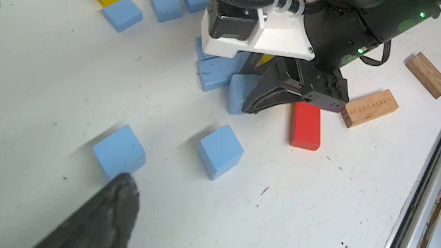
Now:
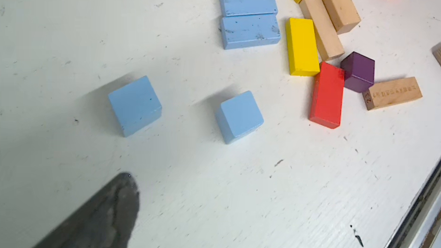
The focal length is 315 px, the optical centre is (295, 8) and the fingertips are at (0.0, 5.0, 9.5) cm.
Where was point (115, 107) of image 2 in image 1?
[100, 159]
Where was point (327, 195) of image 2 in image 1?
[316, 216]
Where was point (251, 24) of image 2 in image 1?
[226, 64]
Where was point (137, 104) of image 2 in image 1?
[120, 152]
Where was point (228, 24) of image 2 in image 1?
[204, 67]
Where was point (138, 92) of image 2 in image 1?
[121, 141]
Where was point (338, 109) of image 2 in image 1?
[318, 130]
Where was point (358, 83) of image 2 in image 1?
[334, 103]
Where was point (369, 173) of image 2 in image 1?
[355, 188]
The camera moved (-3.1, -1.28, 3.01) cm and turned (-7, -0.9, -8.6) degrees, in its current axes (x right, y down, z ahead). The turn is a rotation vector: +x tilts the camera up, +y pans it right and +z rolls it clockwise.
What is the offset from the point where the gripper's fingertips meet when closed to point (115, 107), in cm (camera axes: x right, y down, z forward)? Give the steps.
Same point in image 1: (100, 159)
Lens distortion: small, but non-square pixels can throw off triangulation
Depth by eye ≈ 23.9 cm
Right of the camera ≈ -13.7 cm
Down from the camera ≈ 7.0 cm
From the fingertips = (right, down, depth) - fingertips = (-13.7, 7.0, 23.9) - (0.0, 5.0, 9.5) = (-13.7, 2.0, 14.4) cm
Would the fingertips close on that exact spot? no
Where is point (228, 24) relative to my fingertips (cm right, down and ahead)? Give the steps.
Same point in image 1: (204, 67)
Lens distortion: small
With the camera's turn undone = (204, 67) rotated by (7, 0.9, 8.6) degrees = (206, 14)
Parallax in x = 206 - 228 = -22 px
Pixels from centre = 206 - 295 = -89 px
Depth = (focal length * move right - pixels from centre * move ahead) / parallax = (315 * (-3.1) - (-89) * 3.01) / (-22) = (-976.5 - (-267.89)) / (-22) = -708.61 / (-22) = 32.2 cm
Right of the camera = (x - centre x) * depth / focal length = (228 - 295) * 32.2 / 315 = -6.8 cm
Down from the camera = (y - centre y) * depth / focal length = (24 - 8) * 32.2 / 315 = 1.6 cm
From the fingertips = (right, down, depth) - fingertips = (-6.8, 1.6, 32.2) - (0.0, 5.0, 9.5) = (-6.8, -3.4, 22.7) cm
Would the fingertips close on that exact spot? no
